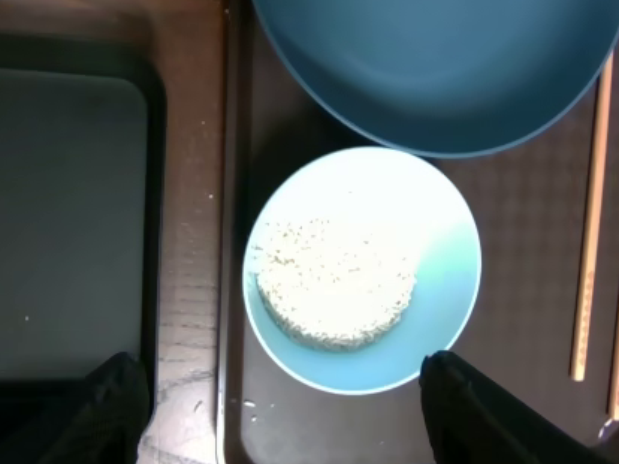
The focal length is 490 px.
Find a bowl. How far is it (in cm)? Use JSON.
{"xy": [407, 199], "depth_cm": 25.4}
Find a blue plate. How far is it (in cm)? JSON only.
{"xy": [444, 33], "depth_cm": 27.3}
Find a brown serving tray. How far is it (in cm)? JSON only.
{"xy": [295, 428], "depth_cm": 28.2}
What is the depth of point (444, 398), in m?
0.076
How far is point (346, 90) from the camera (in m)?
0.257
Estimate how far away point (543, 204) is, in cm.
30.1
